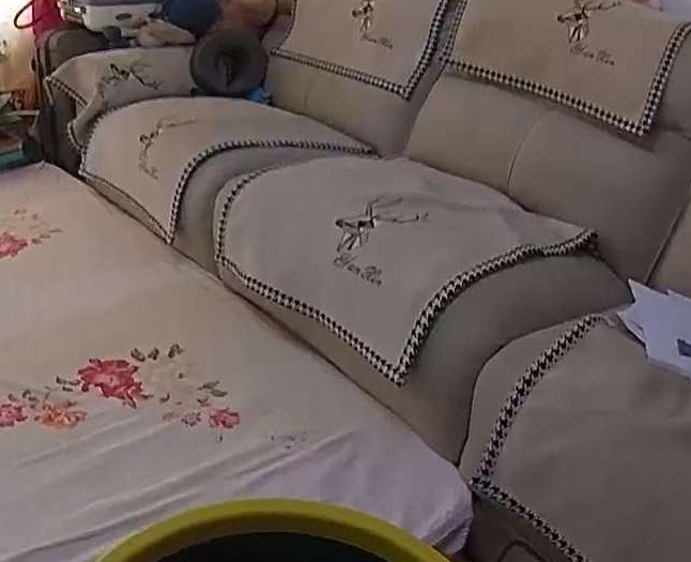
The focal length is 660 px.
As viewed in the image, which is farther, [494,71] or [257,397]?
[494,71]

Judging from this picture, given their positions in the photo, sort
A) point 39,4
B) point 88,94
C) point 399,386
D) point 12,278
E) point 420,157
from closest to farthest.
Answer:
point 399,386, point 12,278, point 420,157, point 88,94, point 39,4

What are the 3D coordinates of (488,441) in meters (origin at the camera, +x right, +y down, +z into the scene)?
(0.214, 0.225, 0.934)

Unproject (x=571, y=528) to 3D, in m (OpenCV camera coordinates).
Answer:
(0.323, 0.317, 0.826)

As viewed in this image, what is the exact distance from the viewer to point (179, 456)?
1.002 metres

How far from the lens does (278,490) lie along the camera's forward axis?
3.154ft

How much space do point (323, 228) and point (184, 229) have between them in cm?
46.3

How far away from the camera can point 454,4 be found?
65.20 inches

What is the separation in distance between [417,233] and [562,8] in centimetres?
76.5

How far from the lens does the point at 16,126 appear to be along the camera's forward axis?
7.239 ft

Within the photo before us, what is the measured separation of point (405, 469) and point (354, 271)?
344 mm

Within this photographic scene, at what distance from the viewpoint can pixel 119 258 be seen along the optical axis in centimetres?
159.7

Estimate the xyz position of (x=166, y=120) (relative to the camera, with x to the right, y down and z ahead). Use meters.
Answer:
(-0.455, -0.444, 1.689)

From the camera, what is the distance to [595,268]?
4.026 feet

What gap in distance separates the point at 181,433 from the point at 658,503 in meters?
0.751

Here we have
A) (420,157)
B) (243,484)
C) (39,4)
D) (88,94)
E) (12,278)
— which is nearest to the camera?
(243,484)

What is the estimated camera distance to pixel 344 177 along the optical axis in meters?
1.358

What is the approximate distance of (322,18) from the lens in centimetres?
195.2

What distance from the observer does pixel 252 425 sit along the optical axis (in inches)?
43.02

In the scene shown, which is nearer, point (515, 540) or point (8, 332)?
point (515, 540)

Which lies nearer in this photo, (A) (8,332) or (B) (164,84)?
(A) (8,332)

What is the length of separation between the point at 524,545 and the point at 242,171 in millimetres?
971

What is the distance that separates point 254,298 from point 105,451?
0.485m
